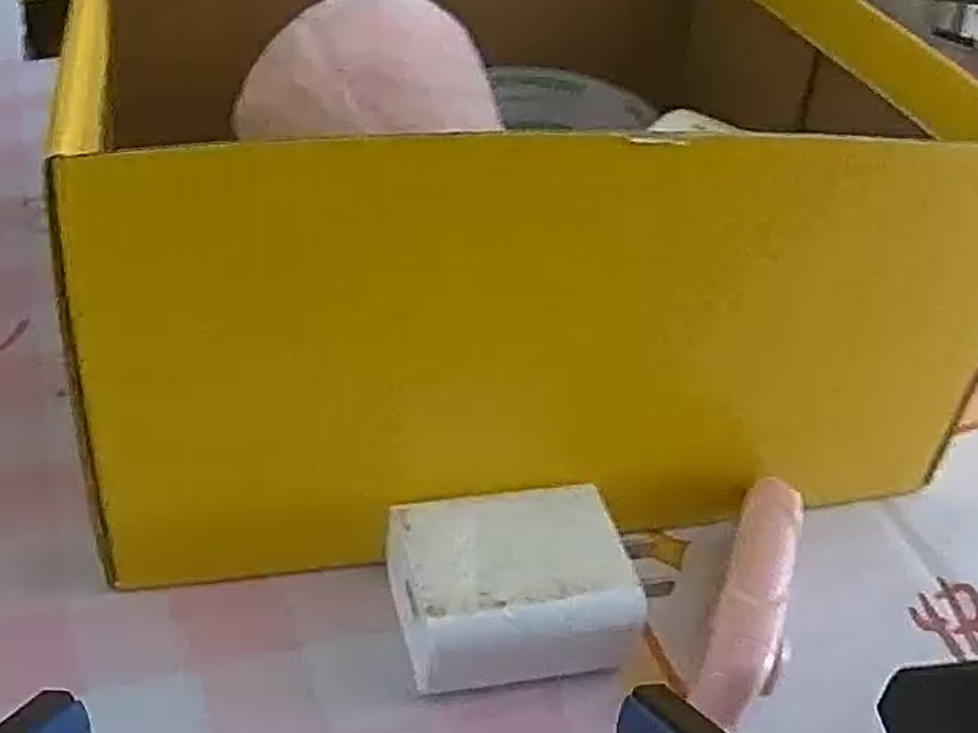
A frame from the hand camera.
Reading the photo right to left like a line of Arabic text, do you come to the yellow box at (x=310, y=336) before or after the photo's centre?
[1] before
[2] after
2
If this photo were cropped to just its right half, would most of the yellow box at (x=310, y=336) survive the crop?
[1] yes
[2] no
2
